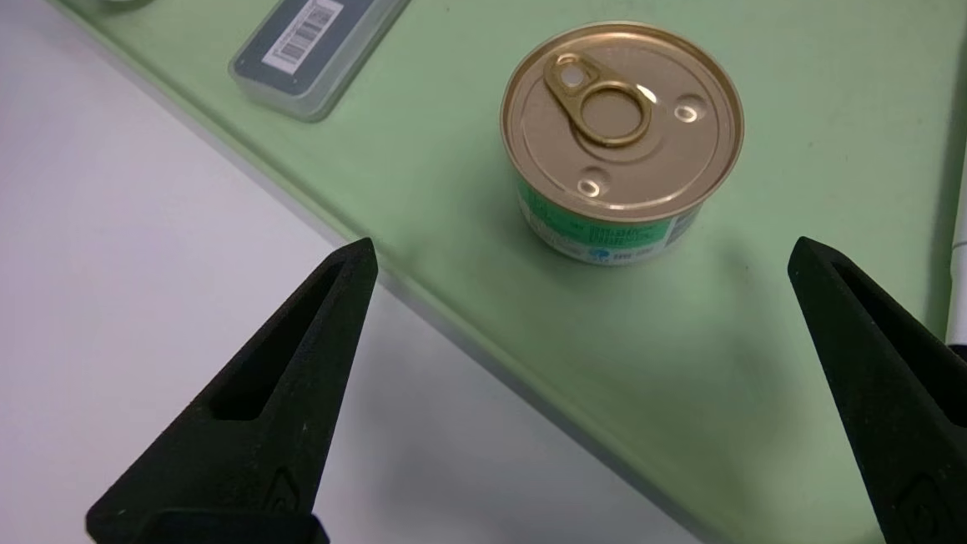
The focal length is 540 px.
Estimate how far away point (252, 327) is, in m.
0.17
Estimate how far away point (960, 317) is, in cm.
14.9
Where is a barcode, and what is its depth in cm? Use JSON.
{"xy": [286, 55], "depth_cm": 18.9}
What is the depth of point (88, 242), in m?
0.18
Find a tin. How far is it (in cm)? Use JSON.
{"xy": [620, 113], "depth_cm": 15.2}
